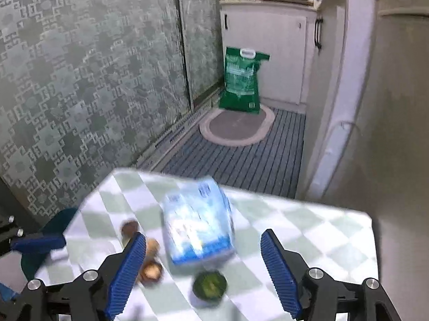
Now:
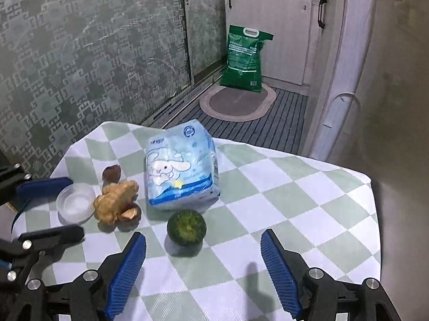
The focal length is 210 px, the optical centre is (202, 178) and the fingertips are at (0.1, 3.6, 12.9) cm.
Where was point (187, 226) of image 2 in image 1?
[210, 285]
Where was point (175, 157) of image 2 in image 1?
[192, 216]
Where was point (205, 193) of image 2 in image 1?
[225, 254]
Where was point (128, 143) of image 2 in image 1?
[142, 196]
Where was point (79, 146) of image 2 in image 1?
[94, 200]
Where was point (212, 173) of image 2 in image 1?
[229, 234]
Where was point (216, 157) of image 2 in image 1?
[231, 216]
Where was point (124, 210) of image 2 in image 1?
[146, 266]
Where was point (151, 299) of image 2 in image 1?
out of view
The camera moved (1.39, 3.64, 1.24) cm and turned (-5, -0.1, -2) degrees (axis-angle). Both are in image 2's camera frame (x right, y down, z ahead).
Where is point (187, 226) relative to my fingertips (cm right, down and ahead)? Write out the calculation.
In image 1: (210, 285)
Lens distortion: too large to triangulate
Depth ≈ 13.6 cm
Right of the camera = (x − centre x) × depth ÷ focal length = (187 − 202) × 13.6 ÷ 210 = -1.0 cm
Down from the camera = (y − centre y) × depth ÷ focal length = (226 − 178) × 13.6 ÷ 210 = 3.1 cm
From the fingertips = (right, down, depth) − fingertips = (-1.0, 3.1, 13.6) − (0.1, 3.6, 12.9) = (-1.1, -0.5, 0.7) cm
Would closing now pinch that exact spot? maybe
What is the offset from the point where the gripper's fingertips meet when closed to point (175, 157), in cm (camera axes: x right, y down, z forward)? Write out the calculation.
In image 1: (192, 216)
Lens distortion: small
Without the rotation = (192, 216) rotated by (5, 0.1, 2) degrees = (191, 197)
Shift in y = 197 − 157 = 40 px
Pixels from centre = 197 − 178 = 19 px
Depth = (focal length × move down − pixels from centre × move ahead) ÷ shift = (210 × 3.64 − 19 × 1.24) ÷ 40 = (764.4 − 23.56) ÷ 40 = 740.84 ÷ 40 = 18.5 cm
Right of the camera = (x − centre x) × depth ÷ focal length = (175 − 202) × 18.5 ÷ 210 = -2.4 cm
Down from the camera = (y − centre y) × depth ÷ focal length = (157 − 178) × 18.5 ÷ 210 = -1.9 cm
From the fingertips = (right, down, depth) − fingertips = (-2.4, -1.9, 18.5) − (0.1, 3.6, 12.9) = (-2.5, -5.5, 5.6) cm
Would closing now pinch that exact spot? no
